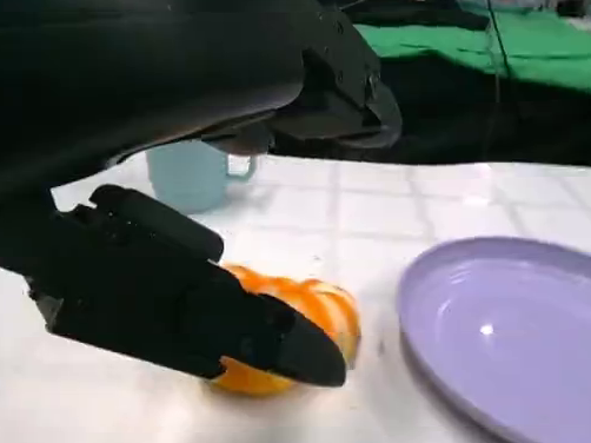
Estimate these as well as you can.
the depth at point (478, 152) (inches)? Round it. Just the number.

31

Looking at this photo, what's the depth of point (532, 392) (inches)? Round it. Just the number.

10

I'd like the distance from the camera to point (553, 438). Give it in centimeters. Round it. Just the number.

23

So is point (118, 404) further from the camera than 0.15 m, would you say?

Yes

